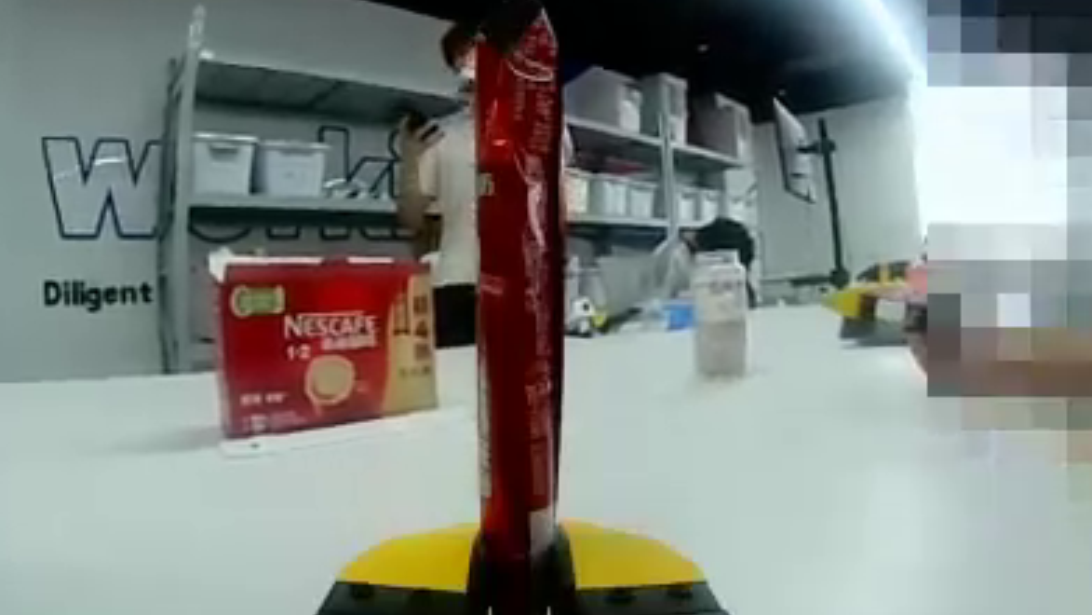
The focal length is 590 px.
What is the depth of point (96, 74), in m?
2.05
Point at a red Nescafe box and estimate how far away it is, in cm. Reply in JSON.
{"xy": [325, 339], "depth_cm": 56.5}
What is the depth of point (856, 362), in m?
0.74
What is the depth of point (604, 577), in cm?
8.7
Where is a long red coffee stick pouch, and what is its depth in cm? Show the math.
Location: (518, 110)
Endpoints: (478, 337), (559, 336)
Size in pixels = sqrt((559 - 478)^2 + (337 - 336)^2) = 81 px
Physical size ≈ 1.3 cm
Distance from the camera = focal length * physical size / size in pixels = 590 * 1.3 / 81 = 9.5 cm
